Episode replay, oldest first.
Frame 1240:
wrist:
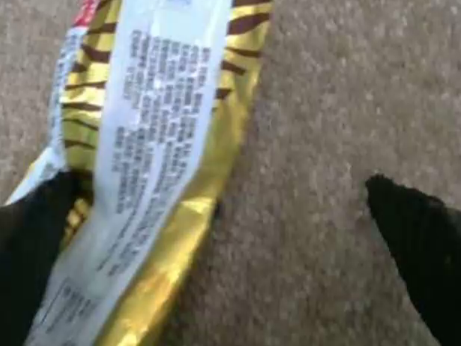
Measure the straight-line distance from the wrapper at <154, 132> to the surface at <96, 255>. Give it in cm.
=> roughly 3.5 centimetres
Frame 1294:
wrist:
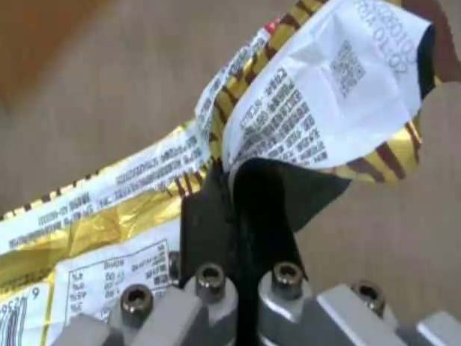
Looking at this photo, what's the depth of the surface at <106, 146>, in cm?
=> roughly 33.4 centimetres
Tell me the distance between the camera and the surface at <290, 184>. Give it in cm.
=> roughly 12.8 centimetres
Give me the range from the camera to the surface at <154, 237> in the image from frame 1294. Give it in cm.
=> roughly 14.2 centimetres
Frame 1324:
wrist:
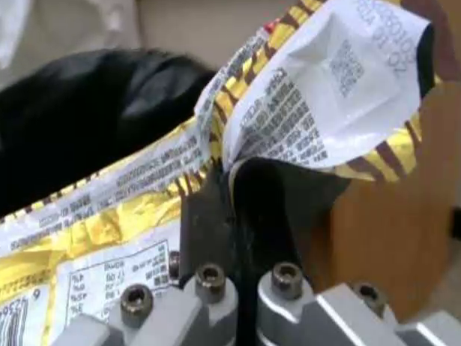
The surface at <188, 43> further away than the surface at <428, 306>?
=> no
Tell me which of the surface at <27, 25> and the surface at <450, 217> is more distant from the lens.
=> the surface at <450, 217>
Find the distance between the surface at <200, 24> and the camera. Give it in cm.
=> roughly 49.6 centimetres
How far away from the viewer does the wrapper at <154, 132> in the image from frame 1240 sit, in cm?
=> roughly 11.6 centimetres
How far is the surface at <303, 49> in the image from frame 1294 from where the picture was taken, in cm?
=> roughly 12.5 centimetres
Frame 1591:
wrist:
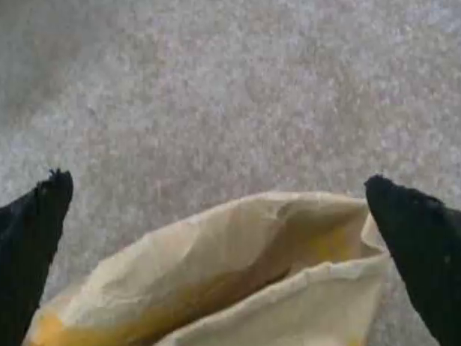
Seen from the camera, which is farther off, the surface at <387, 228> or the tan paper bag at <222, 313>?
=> the tan paper bag at <222, 313>
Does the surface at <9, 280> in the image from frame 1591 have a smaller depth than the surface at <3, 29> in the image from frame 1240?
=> yes
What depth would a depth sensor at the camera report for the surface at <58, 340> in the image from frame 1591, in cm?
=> roughly 14.1 centimetres
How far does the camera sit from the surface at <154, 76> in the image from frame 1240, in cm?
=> roughly 11.7 centimetres
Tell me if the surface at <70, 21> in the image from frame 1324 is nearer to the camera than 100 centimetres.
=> yes
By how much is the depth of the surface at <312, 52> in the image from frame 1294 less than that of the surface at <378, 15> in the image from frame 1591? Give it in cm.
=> 17.5 centimetres
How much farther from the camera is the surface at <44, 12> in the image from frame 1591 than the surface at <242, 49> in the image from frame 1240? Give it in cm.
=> 21.7 centimetres
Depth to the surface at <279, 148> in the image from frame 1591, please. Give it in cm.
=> roughly 24.7 centimetres
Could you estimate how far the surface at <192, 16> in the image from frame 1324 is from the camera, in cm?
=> roughly 50.5 centimetres
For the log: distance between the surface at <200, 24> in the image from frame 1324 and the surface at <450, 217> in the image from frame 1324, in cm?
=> roughly 51.2 centimetres
